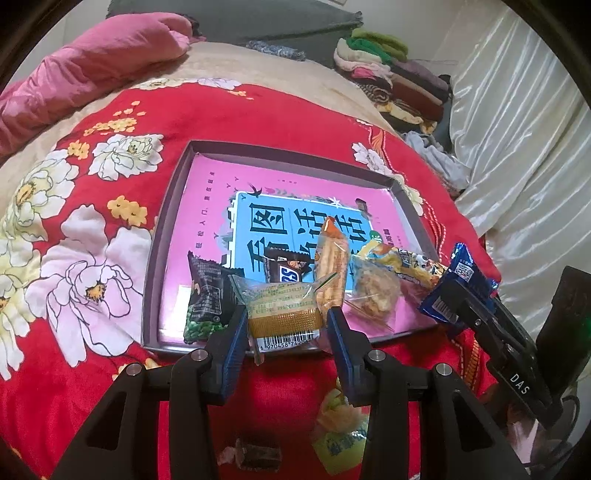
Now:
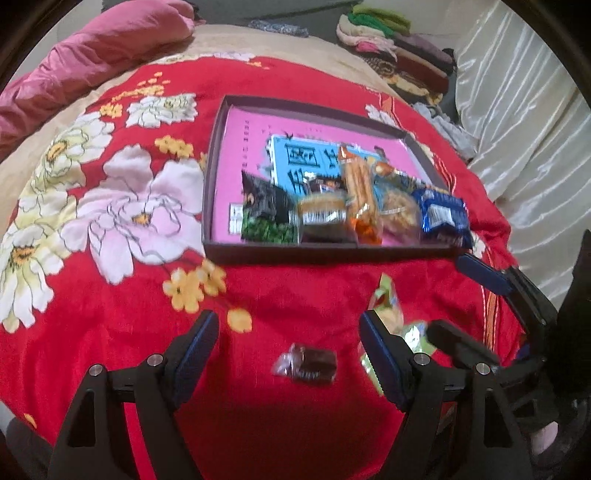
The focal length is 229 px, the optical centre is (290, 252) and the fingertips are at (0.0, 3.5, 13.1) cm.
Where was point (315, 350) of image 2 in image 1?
[258, 448]
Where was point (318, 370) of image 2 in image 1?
[261, 466]
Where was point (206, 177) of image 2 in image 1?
[151, 261]
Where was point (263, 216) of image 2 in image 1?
[206, 318]
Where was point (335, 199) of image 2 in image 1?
[291, 295]
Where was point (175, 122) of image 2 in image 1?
[133, 174]
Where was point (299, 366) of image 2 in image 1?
[240, 463]
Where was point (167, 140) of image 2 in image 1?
[120, 203]
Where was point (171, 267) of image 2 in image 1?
[118, 361]
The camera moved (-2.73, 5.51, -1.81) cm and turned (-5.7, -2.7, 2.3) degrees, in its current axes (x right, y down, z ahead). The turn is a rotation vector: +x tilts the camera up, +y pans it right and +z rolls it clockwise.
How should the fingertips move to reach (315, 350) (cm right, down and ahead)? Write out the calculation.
In image 1: (258, 448)
Lens distortion: too large to triangulate
Estimated depth ≈ 13.8 cm
Right of the camera ≈ 1.6 cm
Down from the camera ≈ 6.3 cm
Offset = (right, down, depth) − fingertips = (1.6, 6.3, 13.8) − (0.0, 3.5, 13.1) = (1.6, 2.8, 0.7) cm
Would the fingertips close on that exact spot? no
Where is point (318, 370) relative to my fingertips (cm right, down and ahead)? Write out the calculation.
In image 1: (261, 466)
Lens distortion: too large to triangulate
Estimated depth ≈ 13.2 cm
Right of the camera ≈ 1.8 cm
Down from the camera ≈ 7.5 cm
Offset = (right, down, depth) − fingertips = (1.8, 7.5, 13.2) − (0.0, 3.5, 13.1) = (1.8, 4.0, 0.1) cm
Would the fingertips close on that exact spot? no
